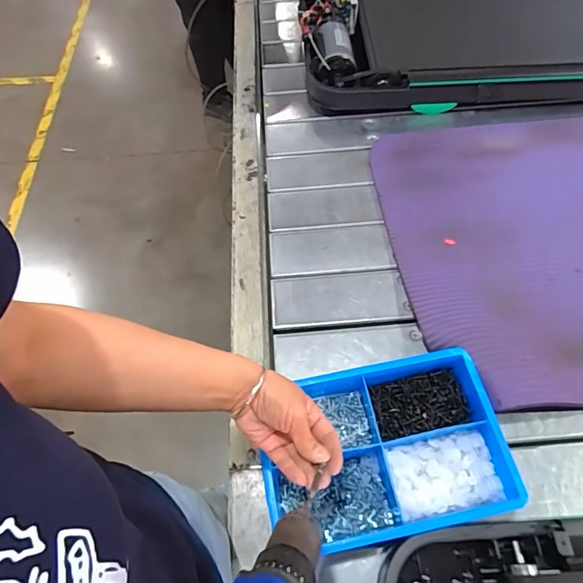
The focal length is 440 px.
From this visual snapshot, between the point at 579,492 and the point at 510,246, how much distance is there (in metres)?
0.380

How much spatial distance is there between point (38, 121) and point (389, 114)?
5.052ft

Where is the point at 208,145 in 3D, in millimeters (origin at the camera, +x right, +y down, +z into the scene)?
(-347, -612, 1824)

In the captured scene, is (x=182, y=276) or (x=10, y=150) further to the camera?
(x=10, y=150)

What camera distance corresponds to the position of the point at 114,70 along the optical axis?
2085 millimetres

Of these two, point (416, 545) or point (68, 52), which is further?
point (68, 52)

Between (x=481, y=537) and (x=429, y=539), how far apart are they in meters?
0.060

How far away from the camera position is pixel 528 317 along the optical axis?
680 millimetres

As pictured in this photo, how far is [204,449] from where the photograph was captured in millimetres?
1387

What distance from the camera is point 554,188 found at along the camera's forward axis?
0.803 m

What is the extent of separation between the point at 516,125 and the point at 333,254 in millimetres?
496

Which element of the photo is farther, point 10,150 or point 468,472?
point 10,150

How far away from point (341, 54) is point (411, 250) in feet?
1.464

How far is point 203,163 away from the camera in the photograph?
1790 mm

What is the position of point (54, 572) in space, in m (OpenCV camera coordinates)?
(-0.091, 0.107, 0.177)

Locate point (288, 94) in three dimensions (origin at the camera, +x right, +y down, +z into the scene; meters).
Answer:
(-0.007, -0.458, 0.997)

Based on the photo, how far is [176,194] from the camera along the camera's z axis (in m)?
1.750

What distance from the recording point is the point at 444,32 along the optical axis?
1.116 metres

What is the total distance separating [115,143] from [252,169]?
1291 millimetres

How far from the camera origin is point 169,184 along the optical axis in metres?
1.763

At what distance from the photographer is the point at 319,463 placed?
1.527 ft

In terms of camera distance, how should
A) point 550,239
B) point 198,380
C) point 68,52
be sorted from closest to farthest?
point 198,380
point 550,239
point 68,52

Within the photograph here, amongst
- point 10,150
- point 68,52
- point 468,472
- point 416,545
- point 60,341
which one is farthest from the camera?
point 68,52
